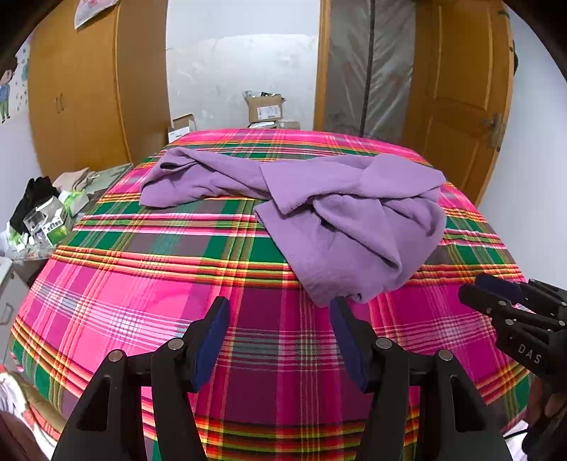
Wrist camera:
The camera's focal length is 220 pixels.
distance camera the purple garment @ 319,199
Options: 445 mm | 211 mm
211 mm
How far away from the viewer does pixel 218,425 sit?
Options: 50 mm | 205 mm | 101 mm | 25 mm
101 mm
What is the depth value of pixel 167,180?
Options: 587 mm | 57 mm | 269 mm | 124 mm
269 mm
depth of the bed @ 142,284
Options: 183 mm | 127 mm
183 mm
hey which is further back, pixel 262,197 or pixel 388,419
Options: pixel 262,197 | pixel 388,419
pixel 262,197
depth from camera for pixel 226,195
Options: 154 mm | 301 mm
301 mm
